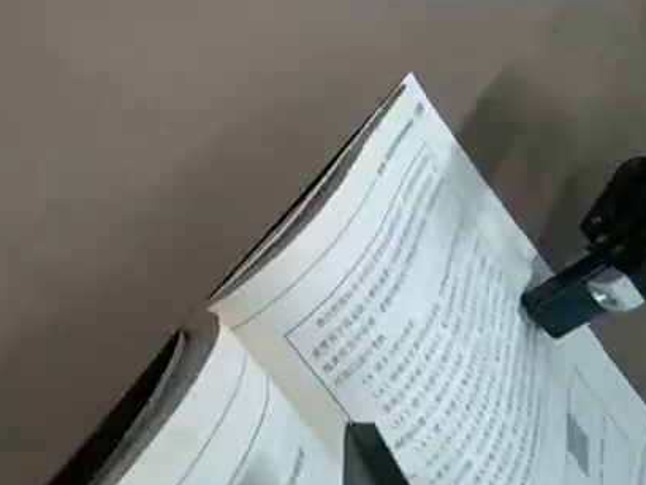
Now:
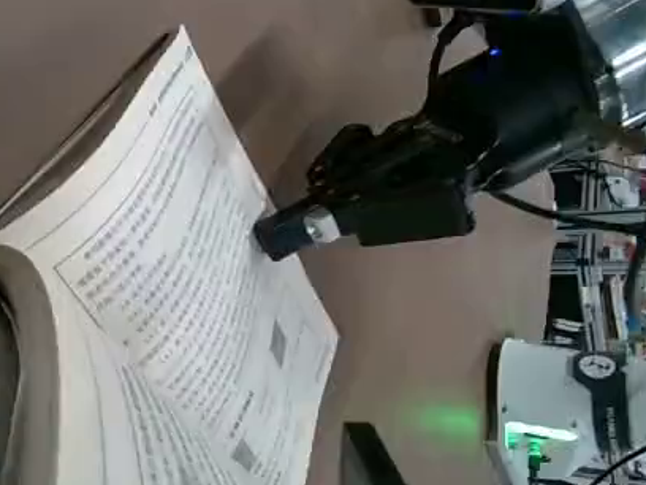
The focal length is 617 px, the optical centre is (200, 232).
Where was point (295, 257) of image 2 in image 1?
[585, 330]
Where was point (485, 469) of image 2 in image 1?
out of view
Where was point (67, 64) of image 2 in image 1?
[285, 133]
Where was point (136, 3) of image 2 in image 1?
[353, 62]
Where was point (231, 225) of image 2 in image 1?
[492, 295]
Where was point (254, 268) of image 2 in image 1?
[529, 346]
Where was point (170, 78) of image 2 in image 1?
[399, 135]
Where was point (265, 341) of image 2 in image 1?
[557, 438]
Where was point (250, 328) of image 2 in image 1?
[533, 415]
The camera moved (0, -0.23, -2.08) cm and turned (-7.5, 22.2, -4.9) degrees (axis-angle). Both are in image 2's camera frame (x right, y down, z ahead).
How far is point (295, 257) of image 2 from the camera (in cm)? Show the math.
Same point in image 1: (585, 330)
Lens distortion: small
Without the rotation = (585, 330) rotated by (7.5, -22.2, 4.9) degrees = (299, 258)
Disparity in x = 299 - 295 = 4 px, too small to triangulate
Depth by eye ~ 40.1 cm
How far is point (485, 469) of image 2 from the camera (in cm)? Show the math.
Same point in image 1: out of view, so can't triangulate
Depth by eye ~ 76.5 cm
